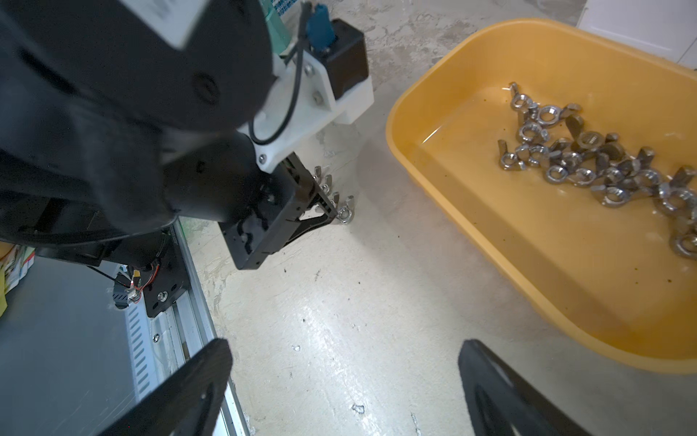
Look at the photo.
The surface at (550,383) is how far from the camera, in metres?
Roughly 0.178 metres from the viewpoint.
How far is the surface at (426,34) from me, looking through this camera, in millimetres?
346 millimetres or so.
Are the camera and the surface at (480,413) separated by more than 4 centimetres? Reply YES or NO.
YES
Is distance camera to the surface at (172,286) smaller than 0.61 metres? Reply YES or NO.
YES
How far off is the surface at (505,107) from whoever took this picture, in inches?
It's about 10.5 inches away.
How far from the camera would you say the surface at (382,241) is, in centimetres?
It's about 26.5 centimetres away.
